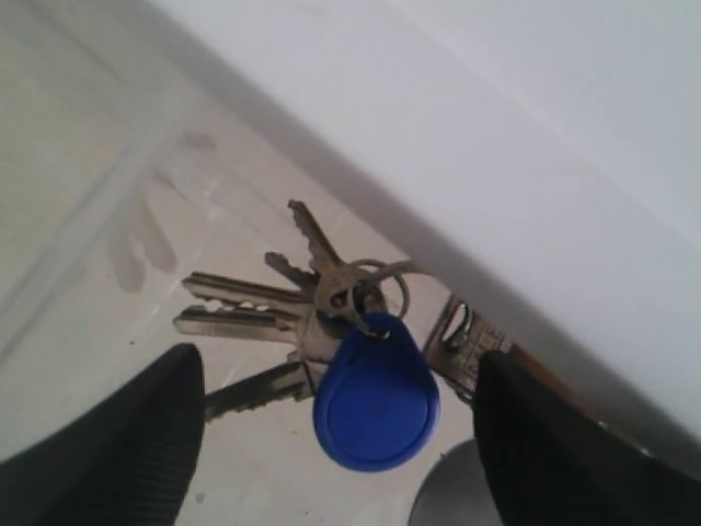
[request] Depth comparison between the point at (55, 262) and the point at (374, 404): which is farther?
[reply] The point at (55, 262).
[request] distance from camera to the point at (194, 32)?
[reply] 64 mm.
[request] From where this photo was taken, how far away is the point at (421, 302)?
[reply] 291 mm.
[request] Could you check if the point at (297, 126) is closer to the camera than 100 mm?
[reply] Yes.
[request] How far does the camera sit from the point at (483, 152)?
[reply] 65 mm.
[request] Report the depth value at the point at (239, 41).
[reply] 64 mm.
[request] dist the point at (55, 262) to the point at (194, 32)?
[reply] 256 mm.
